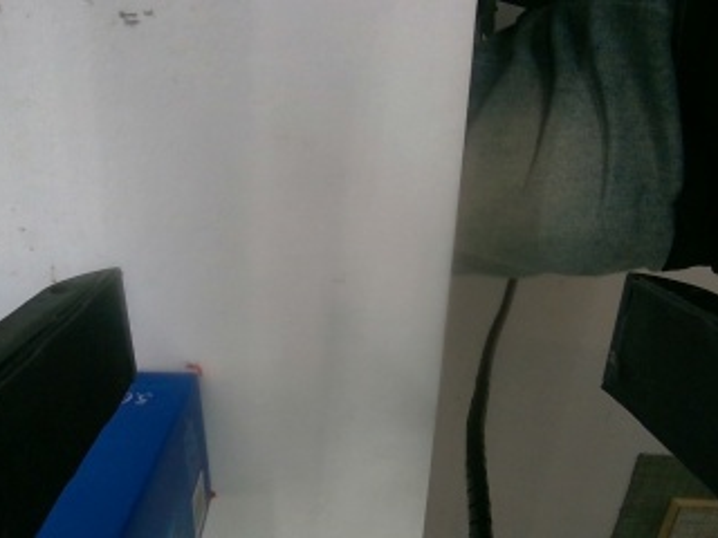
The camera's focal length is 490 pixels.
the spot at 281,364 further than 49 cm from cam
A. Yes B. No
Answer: B
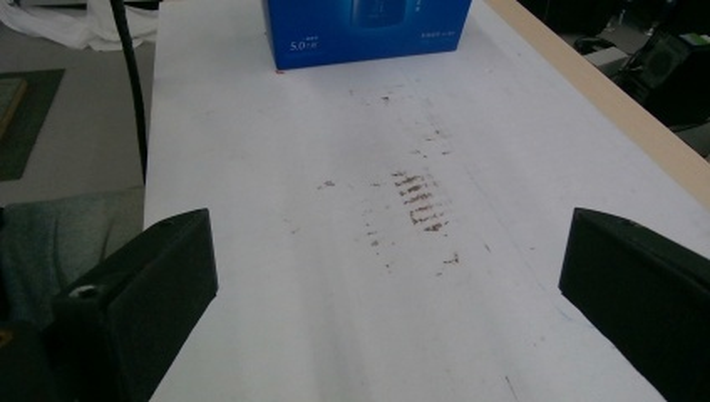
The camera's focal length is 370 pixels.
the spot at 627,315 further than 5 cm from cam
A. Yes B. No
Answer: A
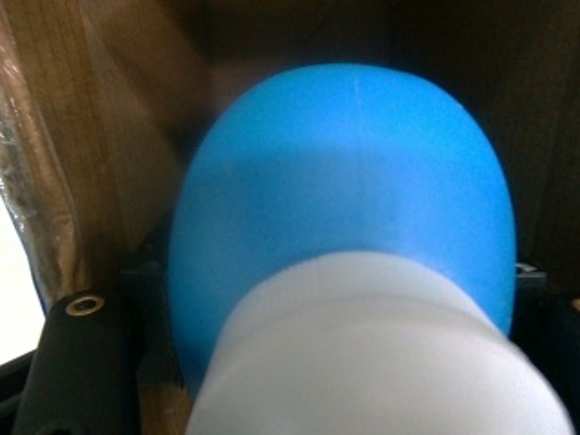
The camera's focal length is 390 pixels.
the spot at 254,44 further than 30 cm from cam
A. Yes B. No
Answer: B
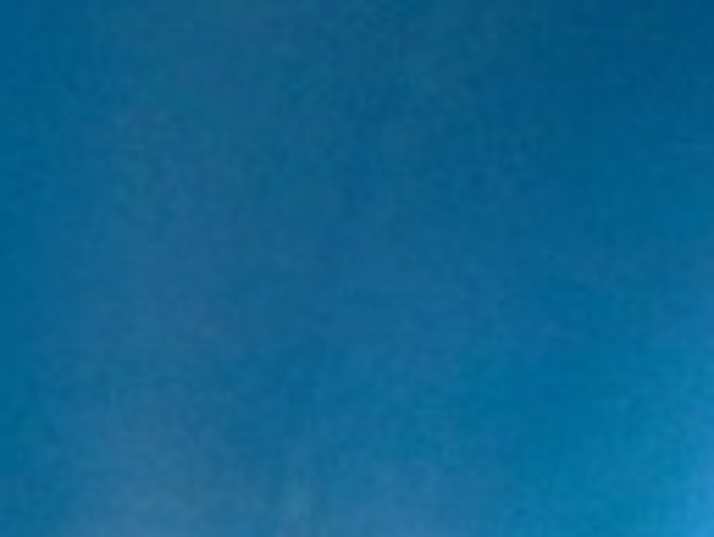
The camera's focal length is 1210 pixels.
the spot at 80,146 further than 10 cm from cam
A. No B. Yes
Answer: A
